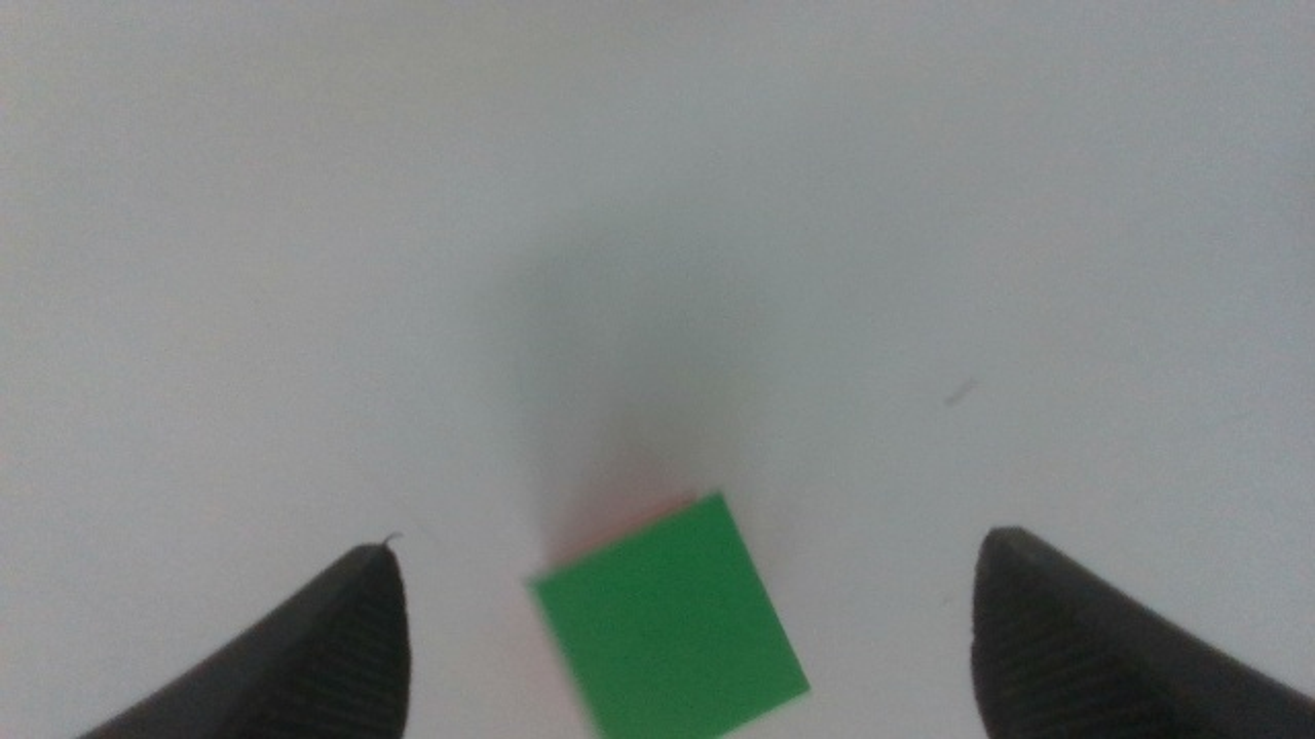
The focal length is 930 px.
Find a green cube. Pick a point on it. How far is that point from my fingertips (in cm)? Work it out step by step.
Where the fingertips would meet: at (687, 612), depth: about 11.9 cm
Green cube: at (664, 623), depth: about 20.4 cm
Ahead = object depth - fingertip depth = 20.4 - 11.9 = 8.5 cm
Right of the fingertips: about -0.2 cm
Down from the fingertips: about 2.4 cm
Distance = sqrt(ahead^2 + right^2 + down^2) = sqrt(8.5^2 + (-0.2)^2 + 2.4^2) = 8.8 cm
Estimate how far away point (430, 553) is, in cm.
30.4
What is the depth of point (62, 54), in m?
0.320
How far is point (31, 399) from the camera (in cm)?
30.2
